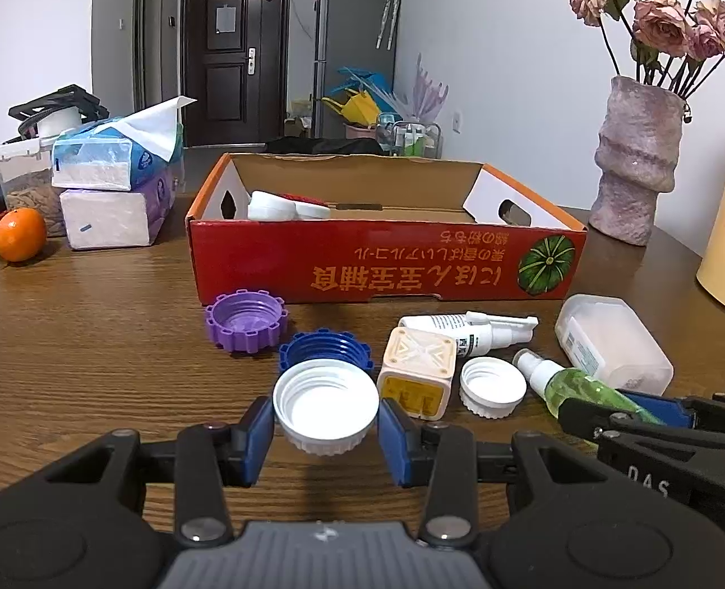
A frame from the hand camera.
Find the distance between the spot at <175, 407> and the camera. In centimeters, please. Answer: 22
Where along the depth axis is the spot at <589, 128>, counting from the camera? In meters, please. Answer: 0.96
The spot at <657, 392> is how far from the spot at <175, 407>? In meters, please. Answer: 0.31
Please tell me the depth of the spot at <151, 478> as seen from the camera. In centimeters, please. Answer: 9
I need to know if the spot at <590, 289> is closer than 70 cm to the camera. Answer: Yes
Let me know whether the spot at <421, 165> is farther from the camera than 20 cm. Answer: Yes
